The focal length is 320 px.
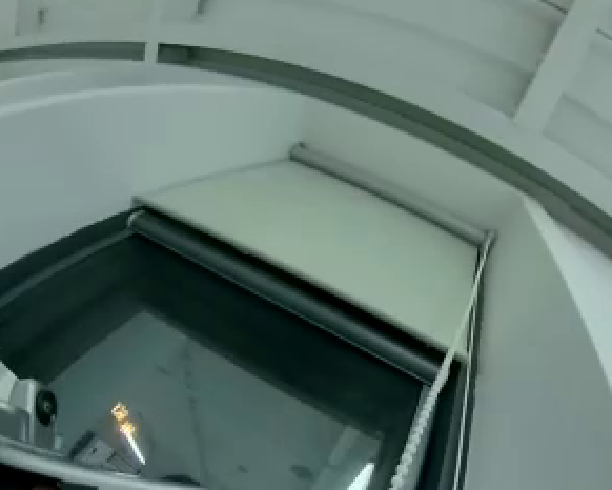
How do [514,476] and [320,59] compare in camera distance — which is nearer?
[514,476]

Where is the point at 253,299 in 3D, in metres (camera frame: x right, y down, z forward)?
(-0.098, 0.097, 0.586)

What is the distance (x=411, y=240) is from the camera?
0.87 meters

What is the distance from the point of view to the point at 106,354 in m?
0.43

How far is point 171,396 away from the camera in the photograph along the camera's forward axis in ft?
1.30

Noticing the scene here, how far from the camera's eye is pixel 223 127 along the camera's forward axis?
2.835 feet

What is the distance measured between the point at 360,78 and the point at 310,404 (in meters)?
1.18

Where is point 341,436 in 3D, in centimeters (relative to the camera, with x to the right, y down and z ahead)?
(4.2, 26.0, 38.1)

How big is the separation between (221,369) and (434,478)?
1.119 feet

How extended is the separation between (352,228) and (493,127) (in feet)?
2.26

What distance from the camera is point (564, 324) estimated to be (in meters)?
0.30

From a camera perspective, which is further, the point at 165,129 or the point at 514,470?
the point at 165,129

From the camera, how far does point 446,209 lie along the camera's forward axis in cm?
106.5

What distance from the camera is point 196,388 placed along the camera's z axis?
16.36 inches

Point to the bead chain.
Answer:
(419, 421)

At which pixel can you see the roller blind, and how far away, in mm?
[316,240], 716 mm

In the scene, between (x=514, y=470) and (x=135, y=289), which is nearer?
(x=514, y=470)

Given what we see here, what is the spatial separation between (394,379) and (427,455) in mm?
146

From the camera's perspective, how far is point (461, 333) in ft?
1.78
